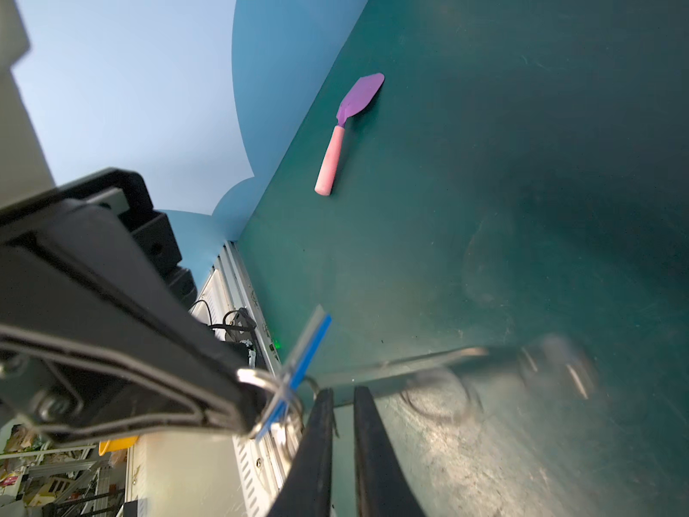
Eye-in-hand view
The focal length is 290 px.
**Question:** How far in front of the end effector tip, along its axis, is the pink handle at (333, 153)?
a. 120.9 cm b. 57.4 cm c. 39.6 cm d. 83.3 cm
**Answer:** c. 39.6 cm

